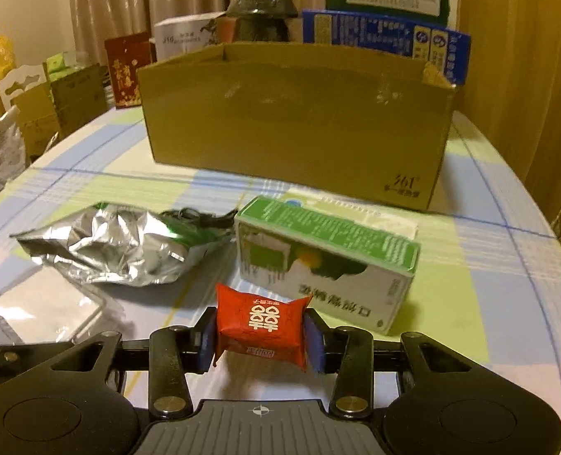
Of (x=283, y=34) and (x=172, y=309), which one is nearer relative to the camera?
(x=172, y=309)

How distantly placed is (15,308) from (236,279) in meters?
0.157

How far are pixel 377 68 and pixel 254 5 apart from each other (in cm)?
22.2

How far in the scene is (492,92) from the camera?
1.834ft

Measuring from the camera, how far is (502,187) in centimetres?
34.6

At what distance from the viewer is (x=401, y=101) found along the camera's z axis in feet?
0.772

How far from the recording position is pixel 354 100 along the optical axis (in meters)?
0.250

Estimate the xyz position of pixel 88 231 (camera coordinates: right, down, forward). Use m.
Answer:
(-0.145, 0.002, 0.203)

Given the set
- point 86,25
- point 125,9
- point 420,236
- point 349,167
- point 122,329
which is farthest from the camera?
point 86,25

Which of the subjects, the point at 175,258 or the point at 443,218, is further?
the point at 443,218

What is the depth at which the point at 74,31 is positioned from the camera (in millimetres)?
1307

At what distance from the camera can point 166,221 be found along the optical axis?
212mm

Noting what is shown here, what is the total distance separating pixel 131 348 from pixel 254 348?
0.053 metres

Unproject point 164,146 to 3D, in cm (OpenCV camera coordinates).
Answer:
(-14.1, -10.1, 35.5)

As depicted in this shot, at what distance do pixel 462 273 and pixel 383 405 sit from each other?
0.469 ft

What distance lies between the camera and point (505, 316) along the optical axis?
190mm

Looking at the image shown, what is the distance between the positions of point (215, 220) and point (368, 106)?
0.167 metres

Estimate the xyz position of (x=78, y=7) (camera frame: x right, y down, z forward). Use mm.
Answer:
(-1188, -1374, 1217)

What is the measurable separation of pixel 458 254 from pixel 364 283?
0.135 meters

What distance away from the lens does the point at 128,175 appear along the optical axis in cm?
35.6

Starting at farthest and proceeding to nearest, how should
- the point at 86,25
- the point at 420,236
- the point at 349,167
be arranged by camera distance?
the point at 86,25 → the point at 349,167 → the point at 420,236

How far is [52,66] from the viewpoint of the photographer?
3.374ft

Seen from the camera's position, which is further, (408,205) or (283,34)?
(283,34)
